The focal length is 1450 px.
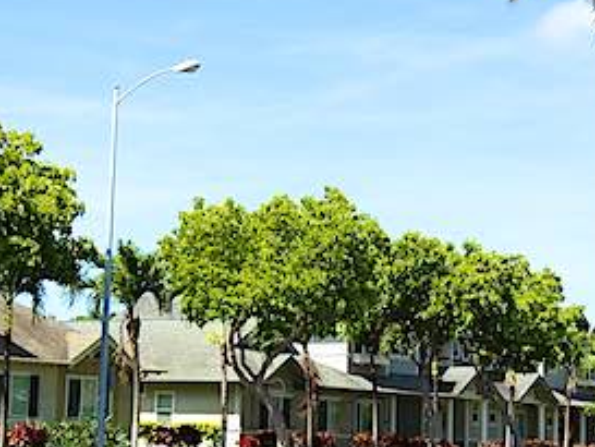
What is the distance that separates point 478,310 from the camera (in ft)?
163

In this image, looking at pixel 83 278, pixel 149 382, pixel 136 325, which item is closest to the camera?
pixel 83 278

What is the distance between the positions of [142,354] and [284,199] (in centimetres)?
1506

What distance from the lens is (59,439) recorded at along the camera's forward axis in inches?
1641

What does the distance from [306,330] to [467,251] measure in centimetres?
1053

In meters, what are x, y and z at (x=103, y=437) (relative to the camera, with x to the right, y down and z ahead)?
(-4.79, 5.27, 35.41)

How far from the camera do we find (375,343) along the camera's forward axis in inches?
2029

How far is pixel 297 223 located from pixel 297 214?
1.14 ft

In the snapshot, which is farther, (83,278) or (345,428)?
(345,428)

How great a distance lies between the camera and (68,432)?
1633 inches

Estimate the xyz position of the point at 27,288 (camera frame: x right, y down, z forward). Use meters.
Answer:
(-6.40, 1.55, 34.06)

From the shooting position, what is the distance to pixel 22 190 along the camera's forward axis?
32.9 m

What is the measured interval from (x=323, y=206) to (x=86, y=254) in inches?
403

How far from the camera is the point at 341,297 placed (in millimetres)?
42460

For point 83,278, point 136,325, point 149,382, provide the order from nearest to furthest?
point 83,278 < point 136,325 < point 149,382

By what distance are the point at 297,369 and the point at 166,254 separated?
12998 mm

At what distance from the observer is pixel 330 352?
6023 cm

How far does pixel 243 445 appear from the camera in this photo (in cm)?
5202

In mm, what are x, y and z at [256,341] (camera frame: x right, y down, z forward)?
(-1260, 3561, 43654)

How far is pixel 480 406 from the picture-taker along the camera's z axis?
229 ft

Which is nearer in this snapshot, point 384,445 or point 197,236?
point 197,236

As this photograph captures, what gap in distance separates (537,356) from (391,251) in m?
7.55

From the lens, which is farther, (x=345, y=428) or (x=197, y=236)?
(x=345, y=428)
